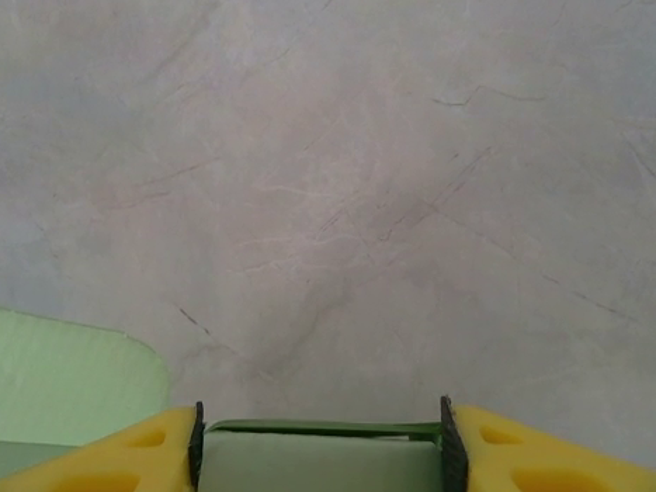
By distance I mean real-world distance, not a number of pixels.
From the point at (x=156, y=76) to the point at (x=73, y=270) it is 0.10 m.
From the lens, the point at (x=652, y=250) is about 0.14 m away.
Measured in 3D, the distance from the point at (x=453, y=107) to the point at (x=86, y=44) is 0.19 m.
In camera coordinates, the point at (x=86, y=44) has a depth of 0.26 m.
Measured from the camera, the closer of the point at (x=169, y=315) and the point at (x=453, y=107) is the point at (x=453, y=107).
